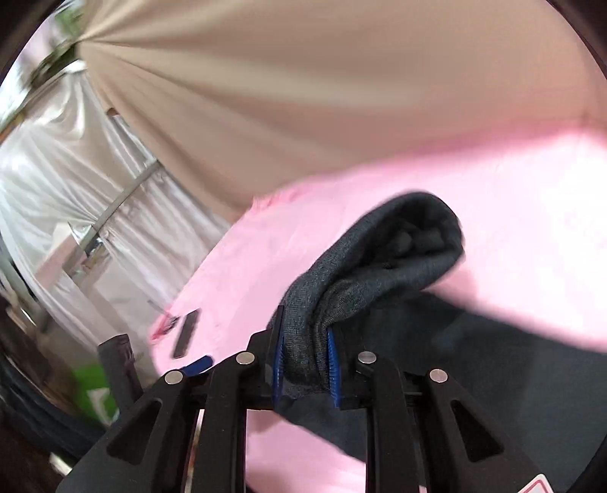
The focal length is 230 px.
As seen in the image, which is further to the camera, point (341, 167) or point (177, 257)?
point (177, 257)

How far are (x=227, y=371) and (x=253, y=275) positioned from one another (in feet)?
1.887

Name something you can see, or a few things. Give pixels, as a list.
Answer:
- pants [398, 247]

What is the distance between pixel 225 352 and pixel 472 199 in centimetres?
59.6

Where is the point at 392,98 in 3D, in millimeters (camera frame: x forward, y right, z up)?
(349, 163, 296)

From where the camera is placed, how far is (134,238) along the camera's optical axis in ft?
2.731

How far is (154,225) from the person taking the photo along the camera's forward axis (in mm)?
882

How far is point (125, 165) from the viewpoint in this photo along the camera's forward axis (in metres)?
0.732

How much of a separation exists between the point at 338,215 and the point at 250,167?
14.03 inches

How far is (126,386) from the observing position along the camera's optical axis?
0.635 feet

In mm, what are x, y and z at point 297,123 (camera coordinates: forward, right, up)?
(501, -22, 315)

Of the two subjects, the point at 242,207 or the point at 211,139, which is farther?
the point at 242,207

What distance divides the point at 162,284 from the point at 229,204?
49.2 centimetres

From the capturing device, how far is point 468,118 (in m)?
0.325

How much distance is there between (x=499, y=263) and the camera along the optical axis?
24.6 cm

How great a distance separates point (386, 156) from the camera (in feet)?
1.727

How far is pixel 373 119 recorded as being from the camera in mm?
422

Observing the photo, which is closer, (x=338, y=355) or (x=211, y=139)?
(x=338, y=355)
